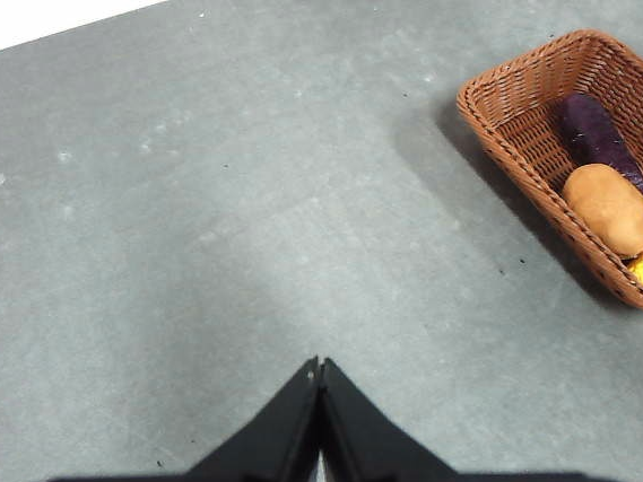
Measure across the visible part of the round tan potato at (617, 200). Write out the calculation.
Real size ≈ 5.7 cm
Opposite edges: (590, 228), (633, 185)
Apparent size = √((633 − 590)² + (228 − 185)²) = 61 px
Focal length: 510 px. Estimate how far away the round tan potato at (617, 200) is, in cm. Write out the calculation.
Distance from the camera = focal length × real size ÷ apparent size = 510 × 5.7 ÷ 61 = 47.7 cm
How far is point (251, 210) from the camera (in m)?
0.512
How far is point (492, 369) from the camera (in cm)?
43.4
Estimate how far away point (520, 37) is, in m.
0.653
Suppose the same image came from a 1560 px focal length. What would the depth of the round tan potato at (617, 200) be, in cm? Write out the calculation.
Distance from the camera = focal length × real size ÷ apparent size = 1560 × 5.7 ÷ 61 = 145.8 cm
